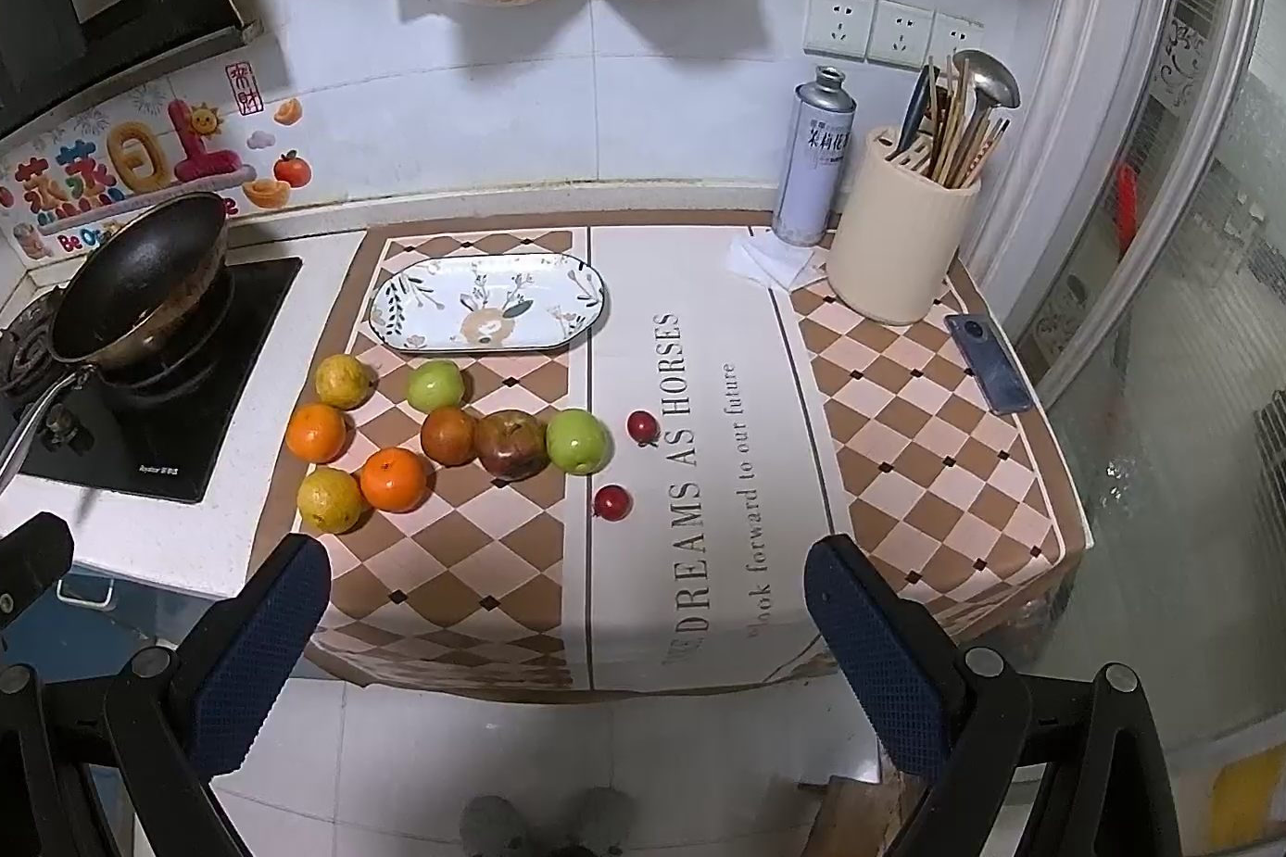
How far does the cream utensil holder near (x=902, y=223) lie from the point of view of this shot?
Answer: around 525 mm
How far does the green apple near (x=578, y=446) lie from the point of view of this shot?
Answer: around 508 mm
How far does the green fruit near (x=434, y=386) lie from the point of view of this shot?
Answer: around 552 mm
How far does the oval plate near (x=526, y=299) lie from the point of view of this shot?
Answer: around 673 mm
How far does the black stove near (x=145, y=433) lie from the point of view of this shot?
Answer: around 583 mm
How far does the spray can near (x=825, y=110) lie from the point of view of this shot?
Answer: around 568 mm
